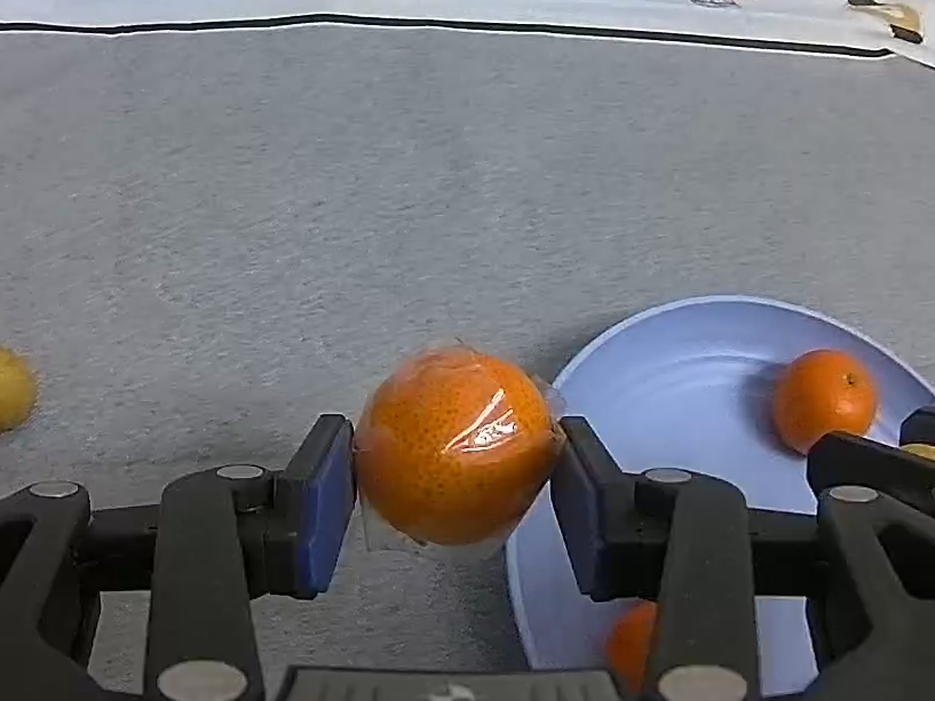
To bring the orange seen at (458,438) to the grey cloth seen at (210,232), is the motion to the right or to the left in the image?
=> left
With the gripper camera view in mind, would the orange seen at (458,438) be wider than 5 centimeters? Write 1 for yes and 0 for no.
=> 0
Tell me whether the grey cloth seen at (210,232) has to head closer to the camera or farther from the camera to reach the orange seen at (458,438).
=> closer
To get to the grey cloth seen at (210,232), what vertical direction in the photo does the orange seen at (458,438) need to move in?
=> up
